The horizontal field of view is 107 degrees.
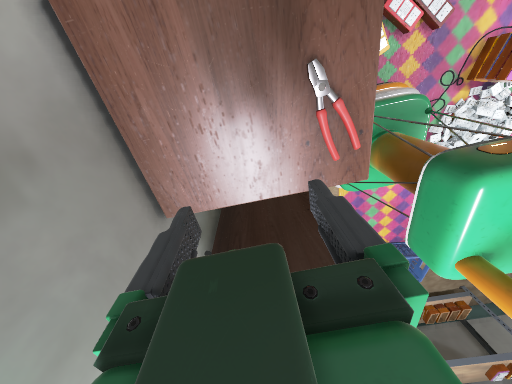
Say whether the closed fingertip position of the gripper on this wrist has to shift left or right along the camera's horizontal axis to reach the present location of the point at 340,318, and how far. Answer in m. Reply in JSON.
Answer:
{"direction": "right", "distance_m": 0.027}

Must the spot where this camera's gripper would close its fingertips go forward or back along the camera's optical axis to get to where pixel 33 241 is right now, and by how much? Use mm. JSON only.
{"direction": "forward", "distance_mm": 45}

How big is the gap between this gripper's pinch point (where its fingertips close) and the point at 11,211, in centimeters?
24.4

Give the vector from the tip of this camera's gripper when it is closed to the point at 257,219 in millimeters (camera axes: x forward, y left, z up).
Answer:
(618, -9, -99)

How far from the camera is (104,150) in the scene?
0.317 meters

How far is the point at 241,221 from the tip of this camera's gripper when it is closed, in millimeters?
640

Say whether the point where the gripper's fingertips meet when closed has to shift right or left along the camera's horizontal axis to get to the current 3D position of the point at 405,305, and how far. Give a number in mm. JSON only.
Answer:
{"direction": "right", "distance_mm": 45}

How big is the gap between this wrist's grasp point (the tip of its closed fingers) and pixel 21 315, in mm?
248

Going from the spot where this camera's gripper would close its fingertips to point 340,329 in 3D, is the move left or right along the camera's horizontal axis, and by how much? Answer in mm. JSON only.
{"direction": "right", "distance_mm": 27}

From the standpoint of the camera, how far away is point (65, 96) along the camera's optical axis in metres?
0.269

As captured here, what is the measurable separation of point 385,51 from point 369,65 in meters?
0.819

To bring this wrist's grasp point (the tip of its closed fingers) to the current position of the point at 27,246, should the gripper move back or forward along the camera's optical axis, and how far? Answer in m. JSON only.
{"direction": "forward", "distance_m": 0.040}

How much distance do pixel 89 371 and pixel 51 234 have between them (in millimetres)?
173

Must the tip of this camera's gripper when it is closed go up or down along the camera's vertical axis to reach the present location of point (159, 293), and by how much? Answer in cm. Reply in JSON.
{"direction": "down", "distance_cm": 3.5}

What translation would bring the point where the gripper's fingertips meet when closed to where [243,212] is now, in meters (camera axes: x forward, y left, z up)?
(0.682, 0.052, -0.078)

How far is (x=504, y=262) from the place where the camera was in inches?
15.93

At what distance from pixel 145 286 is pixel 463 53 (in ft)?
5.142

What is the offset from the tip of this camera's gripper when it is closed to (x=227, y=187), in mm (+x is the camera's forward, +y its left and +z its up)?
(240, 56, 22)

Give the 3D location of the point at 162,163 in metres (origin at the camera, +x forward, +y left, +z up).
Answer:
(0.369, 0.181, 0.055)

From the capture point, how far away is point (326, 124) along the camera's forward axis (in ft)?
1.079
